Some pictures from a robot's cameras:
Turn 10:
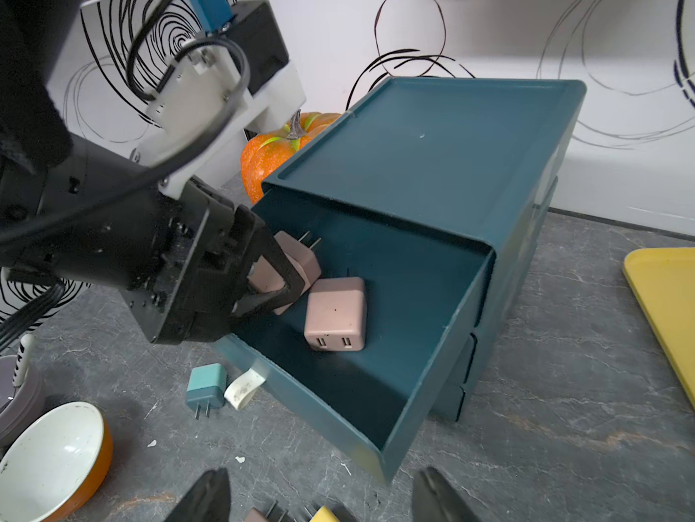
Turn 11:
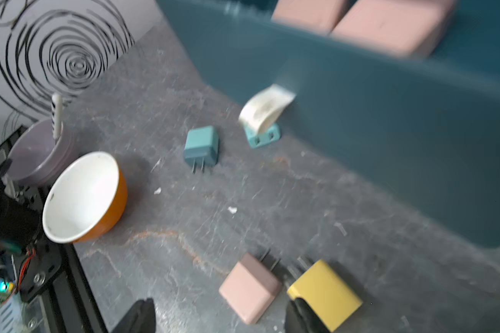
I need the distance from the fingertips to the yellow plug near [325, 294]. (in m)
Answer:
0.149
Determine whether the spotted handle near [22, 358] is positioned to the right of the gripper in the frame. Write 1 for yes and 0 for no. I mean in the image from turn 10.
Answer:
0
